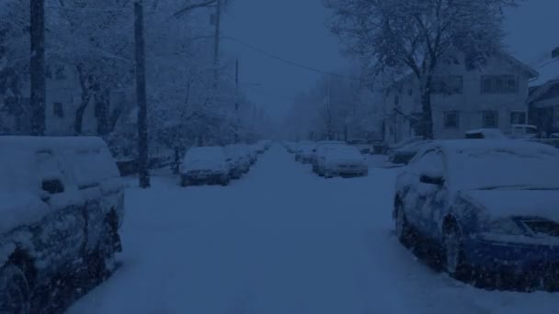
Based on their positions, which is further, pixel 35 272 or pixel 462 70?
pixel 462 70

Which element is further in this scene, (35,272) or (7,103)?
(7,103)

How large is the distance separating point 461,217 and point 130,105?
83.2 ft

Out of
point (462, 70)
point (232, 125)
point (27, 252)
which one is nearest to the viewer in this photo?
point (27, 252)

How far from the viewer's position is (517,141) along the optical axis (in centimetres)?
869

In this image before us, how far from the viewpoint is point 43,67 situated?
45.8 ft

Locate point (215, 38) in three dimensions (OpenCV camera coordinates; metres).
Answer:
(-4.17, -7.77, 40.03)

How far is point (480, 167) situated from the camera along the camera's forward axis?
8047 millimetres

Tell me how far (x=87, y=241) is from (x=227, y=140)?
37555 mm

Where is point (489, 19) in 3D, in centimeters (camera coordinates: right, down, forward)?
(1205, -789, 3519)

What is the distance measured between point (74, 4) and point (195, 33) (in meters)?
8.00

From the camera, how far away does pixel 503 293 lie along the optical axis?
6953 millimetres

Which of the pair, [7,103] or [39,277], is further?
[7,103]

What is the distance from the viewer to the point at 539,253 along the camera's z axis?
6660 millimetres

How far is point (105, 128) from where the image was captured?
97.7 feet

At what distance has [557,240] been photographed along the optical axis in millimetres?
6676

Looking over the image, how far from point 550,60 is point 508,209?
58.8 metres

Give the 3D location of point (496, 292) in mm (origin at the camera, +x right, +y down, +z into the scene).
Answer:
(2483, 1549, 7004)

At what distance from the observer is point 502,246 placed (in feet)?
22.1

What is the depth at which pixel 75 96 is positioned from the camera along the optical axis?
32750 millimetres

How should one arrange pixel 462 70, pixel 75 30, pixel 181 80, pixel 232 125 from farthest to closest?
pixel 462 70
pixel 232 125
pixel 181 80
pixel 75 30

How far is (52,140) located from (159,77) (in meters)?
23.0

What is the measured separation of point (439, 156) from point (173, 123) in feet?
73.6
